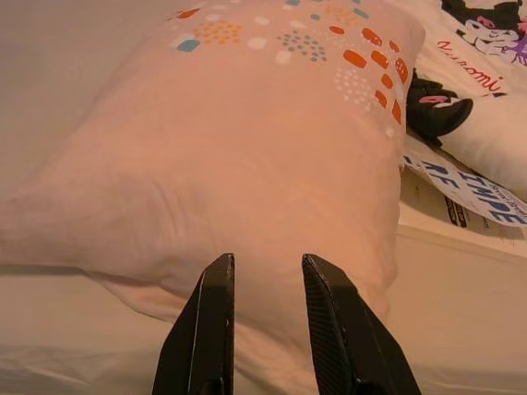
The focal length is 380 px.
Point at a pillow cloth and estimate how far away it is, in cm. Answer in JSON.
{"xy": [245, 137], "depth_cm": 34.6}
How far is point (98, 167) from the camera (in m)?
0.331
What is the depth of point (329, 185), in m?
0.339
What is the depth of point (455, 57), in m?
0.666
